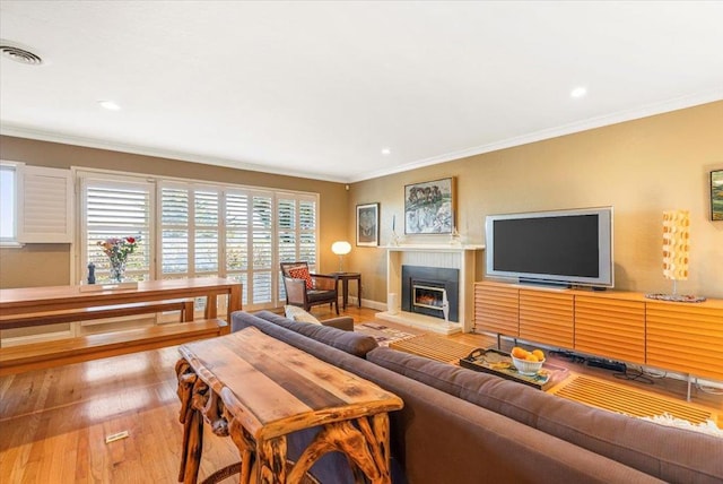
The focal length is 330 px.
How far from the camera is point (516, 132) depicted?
389 cm

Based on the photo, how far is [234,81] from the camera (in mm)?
2646

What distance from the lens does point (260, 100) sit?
117 inches

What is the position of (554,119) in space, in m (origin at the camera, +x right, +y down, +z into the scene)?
(1.99, -1.27, 3.46)

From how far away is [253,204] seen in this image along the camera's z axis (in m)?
5.59

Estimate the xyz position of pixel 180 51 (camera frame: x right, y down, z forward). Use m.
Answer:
(-1.20, -1.26, 2.21)

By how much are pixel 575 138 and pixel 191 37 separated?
3714 millimetres

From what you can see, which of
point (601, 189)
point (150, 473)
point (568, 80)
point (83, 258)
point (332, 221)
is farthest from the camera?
point (332, 221)

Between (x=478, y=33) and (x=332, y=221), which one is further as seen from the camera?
(x=332, y=221)

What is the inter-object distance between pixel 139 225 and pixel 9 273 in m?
1.35

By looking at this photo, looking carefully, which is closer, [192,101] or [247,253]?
[192,101]

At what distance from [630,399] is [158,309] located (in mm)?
4327

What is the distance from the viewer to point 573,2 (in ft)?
5.77

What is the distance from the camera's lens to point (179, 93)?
2.83 metres

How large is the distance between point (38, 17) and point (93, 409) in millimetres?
2533

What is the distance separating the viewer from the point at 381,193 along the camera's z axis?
6051 millimetres

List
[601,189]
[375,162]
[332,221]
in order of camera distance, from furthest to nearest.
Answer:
[332,221], [375,162], [601,189]

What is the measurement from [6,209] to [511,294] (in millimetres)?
5685

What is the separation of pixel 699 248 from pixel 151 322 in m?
6.14

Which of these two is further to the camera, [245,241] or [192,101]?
[245,241]

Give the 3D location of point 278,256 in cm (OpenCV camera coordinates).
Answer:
(-146, 25, 587)

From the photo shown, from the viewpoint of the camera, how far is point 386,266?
588cm

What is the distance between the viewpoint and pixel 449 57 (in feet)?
7.52
